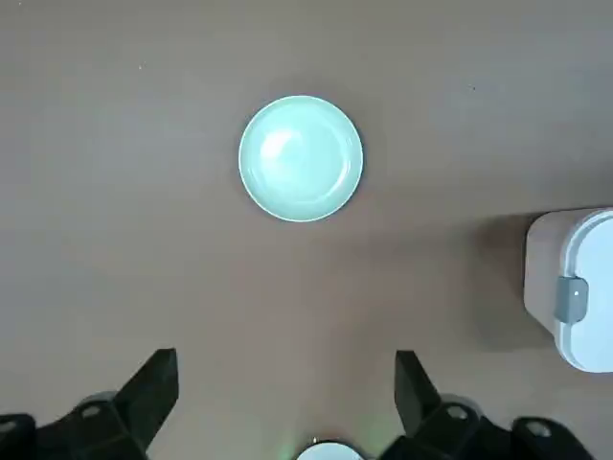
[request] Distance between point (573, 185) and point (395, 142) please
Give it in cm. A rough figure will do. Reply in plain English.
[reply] Close to 32 centimeters.
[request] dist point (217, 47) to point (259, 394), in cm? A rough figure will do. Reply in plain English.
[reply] My estimate is 62 centimeters.
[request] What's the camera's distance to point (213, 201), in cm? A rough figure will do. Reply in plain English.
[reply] Roughly 64 centimeters.
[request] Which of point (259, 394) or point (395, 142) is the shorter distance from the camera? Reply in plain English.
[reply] I'd say point (395, 142).
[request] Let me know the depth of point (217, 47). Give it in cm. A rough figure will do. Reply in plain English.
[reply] Looks like 59 centimeters.
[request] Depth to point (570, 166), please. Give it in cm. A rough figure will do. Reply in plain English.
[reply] Close to 62 centimeters.
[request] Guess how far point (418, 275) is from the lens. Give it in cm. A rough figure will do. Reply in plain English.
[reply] It's 66 centimeters away.
